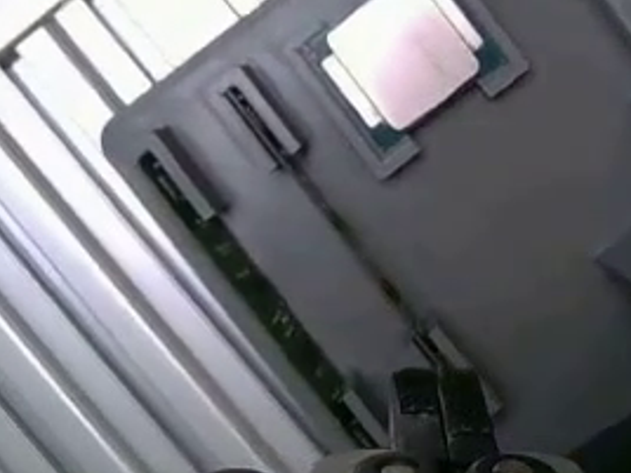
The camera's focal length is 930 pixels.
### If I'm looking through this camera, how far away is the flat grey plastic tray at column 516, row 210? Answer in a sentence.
The photo places the flat grey plastic tray at column 516, row 210 at a depth of 12.9 inches.

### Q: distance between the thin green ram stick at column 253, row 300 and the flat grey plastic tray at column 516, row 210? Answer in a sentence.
The distance from the thin green ram stick at column 253, row 300 to the flat grey plastic tray at column 516, row 210 is 3.8 inches.

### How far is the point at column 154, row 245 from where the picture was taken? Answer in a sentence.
The estimated depth of the point at column 154, row 245 from the camera is 13.4 inches.

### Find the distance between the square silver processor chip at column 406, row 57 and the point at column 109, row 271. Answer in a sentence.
Measured in 3D, the distance from the square silver processor chip at column 406, row 57 to the point at column 109, row 271 is 5.2 inches.

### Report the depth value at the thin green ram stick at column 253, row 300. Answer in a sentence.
Measured from the camera, the thin green ram stick at column 253, row 300 is 12.3 inches away.

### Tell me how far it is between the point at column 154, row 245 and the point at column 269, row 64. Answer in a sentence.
The estimated distance from the point at column 269, row 64 to the point at column 154, row 245 is 3.1 inches.

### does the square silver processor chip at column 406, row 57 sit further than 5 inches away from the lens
yes

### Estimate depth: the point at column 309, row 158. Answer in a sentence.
The camera's distance to the point at column 309, row 158 comes out to 12.9 inches.

